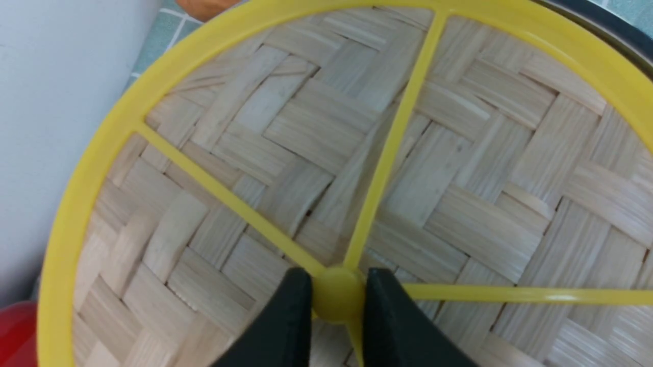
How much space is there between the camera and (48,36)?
0.245 m

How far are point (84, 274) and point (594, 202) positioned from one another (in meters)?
0.149

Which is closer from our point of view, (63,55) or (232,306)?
(232,306)

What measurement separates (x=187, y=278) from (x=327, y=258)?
0.040 m

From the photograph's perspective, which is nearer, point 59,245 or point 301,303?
point 301,303

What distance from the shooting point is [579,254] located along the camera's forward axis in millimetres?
122

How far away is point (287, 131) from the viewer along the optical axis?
139mm

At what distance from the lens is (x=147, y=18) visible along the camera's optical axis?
28.9 cm

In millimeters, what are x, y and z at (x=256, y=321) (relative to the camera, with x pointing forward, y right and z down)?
(88, -14, 25)

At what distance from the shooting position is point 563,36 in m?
0.136

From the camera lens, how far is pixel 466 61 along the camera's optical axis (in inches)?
5.41

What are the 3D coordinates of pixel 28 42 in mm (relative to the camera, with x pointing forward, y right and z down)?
(236, -153, -75)

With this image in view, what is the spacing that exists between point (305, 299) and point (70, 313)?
8.5cm

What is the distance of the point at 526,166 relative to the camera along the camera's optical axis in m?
0.128

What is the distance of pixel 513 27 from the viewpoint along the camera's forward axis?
0.458ft

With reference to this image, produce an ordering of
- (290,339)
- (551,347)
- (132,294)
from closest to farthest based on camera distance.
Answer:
(290,339)
(551,347)
(132,294)

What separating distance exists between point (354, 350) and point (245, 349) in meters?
0.048

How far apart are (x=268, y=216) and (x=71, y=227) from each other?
64 mm

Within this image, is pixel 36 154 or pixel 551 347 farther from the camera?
pixel 36 154

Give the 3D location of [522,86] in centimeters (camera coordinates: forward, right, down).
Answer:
(13.4, 5.6, -3.0)

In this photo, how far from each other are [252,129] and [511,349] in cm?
9.3

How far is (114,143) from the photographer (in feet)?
0.490

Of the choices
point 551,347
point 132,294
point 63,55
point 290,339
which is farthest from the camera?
point 63,55
